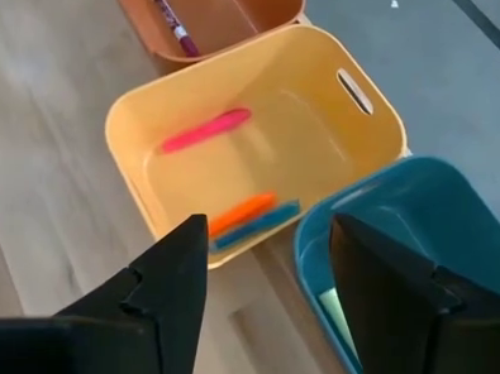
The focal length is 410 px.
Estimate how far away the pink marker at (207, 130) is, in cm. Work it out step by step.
Physical size ≈ 8.9 cm
Edges: (162, 152), (248, 111)
Size in pixels = √((248 - 162)² + (152 - 111)²) = 95 px
Distance from the camera = focal length × physical size / size in pixels = 410 × 8.9 / 95 = 38.4 cm
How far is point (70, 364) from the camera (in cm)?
3.7
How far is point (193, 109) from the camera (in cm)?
35.8
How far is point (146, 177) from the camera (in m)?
0.36
